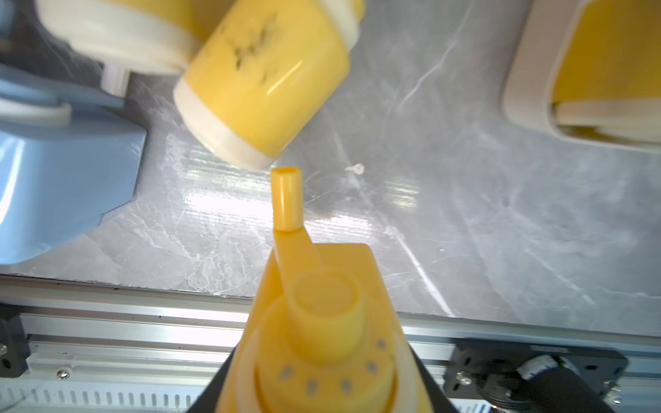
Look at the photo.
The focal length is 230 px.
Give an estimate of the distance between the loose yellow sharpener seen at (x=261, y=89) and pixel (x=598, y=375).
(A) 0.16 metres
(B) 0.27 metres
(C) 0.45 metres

(C) 0.45 metres

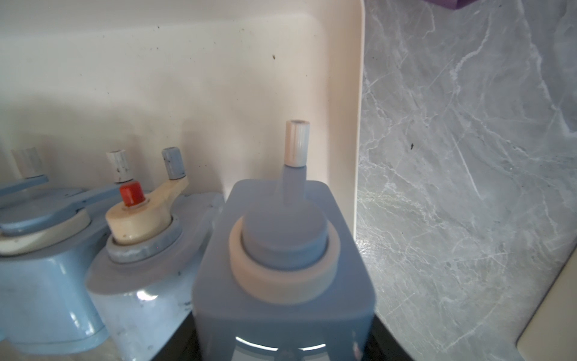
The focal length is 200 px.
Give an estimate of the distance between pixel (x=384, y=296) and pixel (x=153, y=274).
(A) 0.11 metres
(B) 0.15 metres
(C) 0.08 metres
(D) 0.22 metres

(D) 0.22 metres

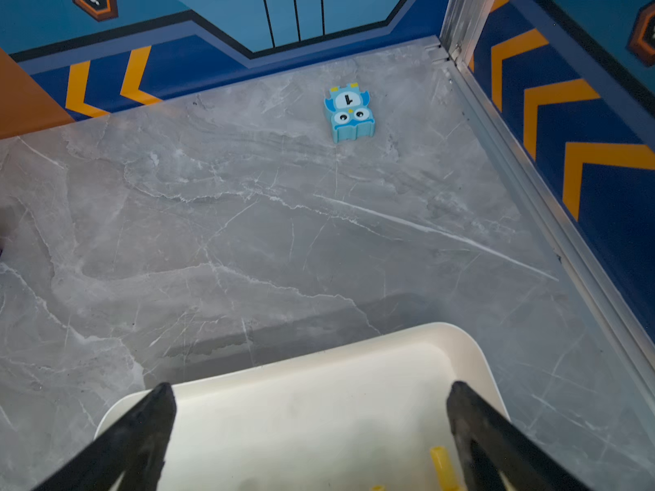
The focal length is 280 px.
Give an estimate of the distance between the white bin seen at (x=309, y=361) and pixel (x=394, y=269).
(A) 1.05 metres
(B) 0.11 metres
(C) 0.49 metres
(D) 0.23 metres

(B) 0.11 metres

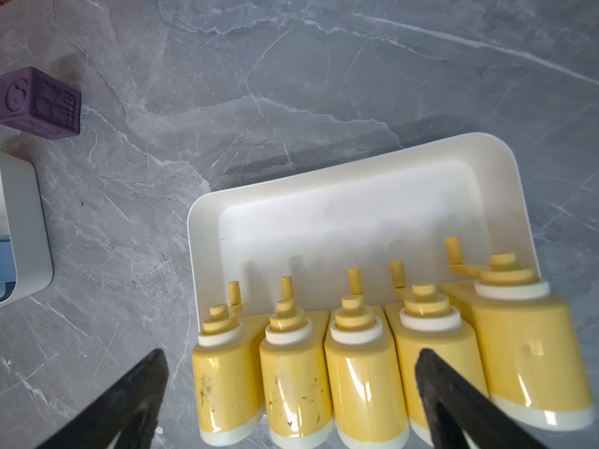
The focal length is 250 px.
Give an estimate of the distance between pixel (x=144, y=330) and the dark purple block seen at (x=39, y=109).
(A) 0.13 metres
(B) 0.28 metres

(B) 0.28 metres

